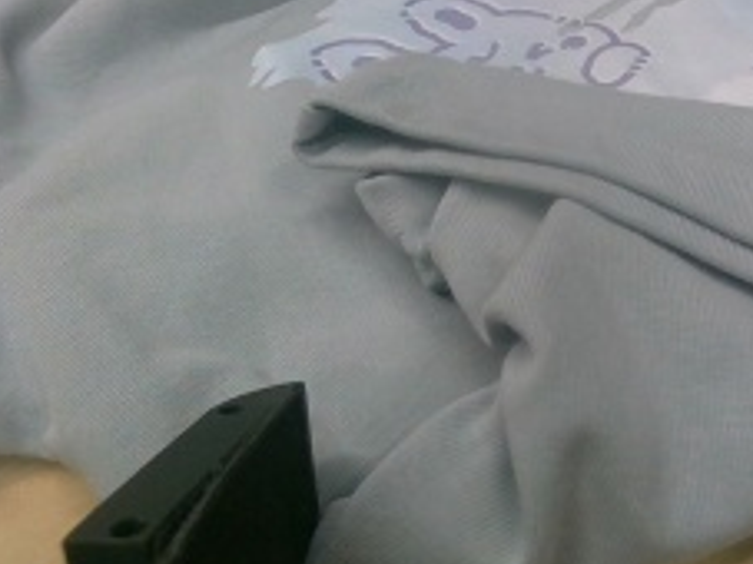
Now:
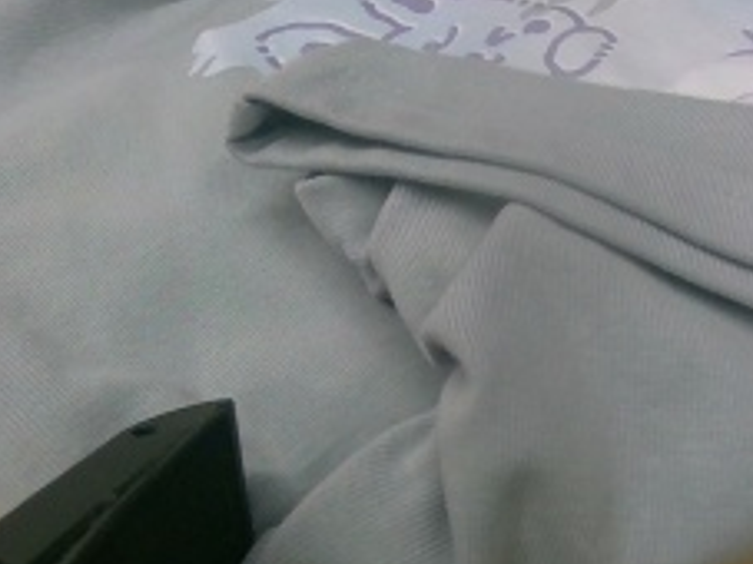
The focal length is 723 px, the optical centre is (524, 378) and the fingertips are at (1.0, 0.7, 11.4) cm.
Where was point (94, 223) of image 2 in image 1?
[170, 220]
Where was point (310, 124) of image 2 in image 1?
[371, 128]
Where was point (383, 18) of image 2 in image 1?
[427, 34]
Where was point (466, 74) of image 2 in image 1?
[513, 83]
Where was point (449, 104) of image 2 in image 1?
[500, 110]
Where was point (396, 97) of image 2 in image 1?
[450, 104]
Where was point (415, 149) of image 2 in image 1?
[470, 150]
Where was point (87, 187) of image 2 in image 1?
[161, 187]
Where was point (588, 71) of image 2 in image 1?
[624, 82]
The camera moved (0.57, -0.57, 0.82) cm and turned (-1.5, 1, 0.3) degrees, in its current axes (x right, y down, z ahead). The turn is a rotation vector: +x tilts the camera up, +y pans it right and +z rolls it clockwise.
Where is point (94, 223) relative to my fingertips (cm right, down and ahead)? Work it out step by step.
In image 1: (170, 220)
Lens distortion: small
Without the rotation = (170, 220) rotated by (1.5, -1, -0.3) degrees = (151, 200)
Disparity in x = 151 - 94 = 57 px
Pixels from centre = 151 - 524 = -373 px
Depth = (focal length * move right - pixels from centre * move ahead) / disparity = (723 * 0.57 - (-373) * 0.82) / 57 = (412.11 - (-305.86)) / 57 = 717.97 / 57 = 12.6 cm
Right of the camera = (x - centre x) * depth / focal length = (94 - 524) * 12.6 / 723 = -7.5 cm
Down from the camera = (y - centre y) * depth / focal length = (223 - 378) * 12.6 / 723 = -2.7 cm
From the fingertips = (right, down, depth) - fingertips = (-7.5, -2.7, 12.6) - (1.0, 0.7, 11.4) = (-8.5, -3.4, 1.2) cm
Would closing now pinch that exact spot? no
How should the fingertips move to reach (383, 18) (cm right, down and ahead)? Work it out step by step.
In image 1: (427, 34)
Lens distortion: small
Without the rotation = (427, 34) rotated by (1.5, -1, -0.3) degrees = (411, 10)
Disparity in x = 411 - 383 = 28 px
Pixels from centre = 411 - 524 = -113 px
Depth = (focal length * move right - pixels from centre * move ahead) / disparity = (723 * 0.57 - (-113) * 0.82) / 28 = (412.11 - (-92.66)) / 28 = 504.77 / 28 = 18.0 cm
Right of the camera: about -3.6 cm
Down from the camera: about -9.1 cm
From the fingertips = (right, down, depth) - fingertips = (-3.6, -9.1, 18.0) - (1.0, 0.7, 11.4) = (-4.6, -9.8, 6.6) cm
Would closing now pinch that exact spot? no
